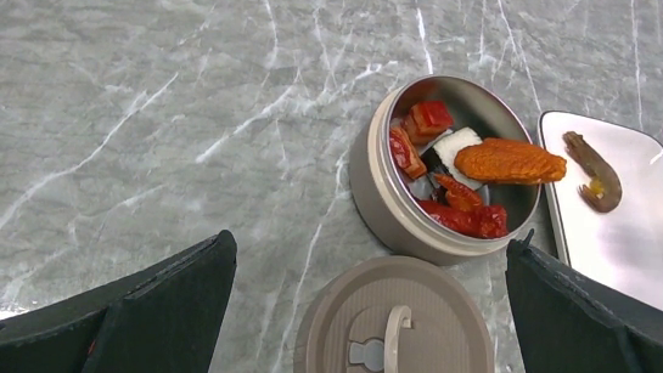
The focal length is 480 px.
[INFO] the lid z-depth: 0.234 meters
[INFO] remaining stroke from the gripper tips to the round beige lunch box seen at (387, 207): 0.080 meters
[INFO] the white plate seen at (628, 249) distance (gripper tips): 0.311 meters
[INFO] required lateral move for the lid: right
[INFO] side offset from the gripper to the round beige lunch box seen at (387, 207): right 0.005 meters
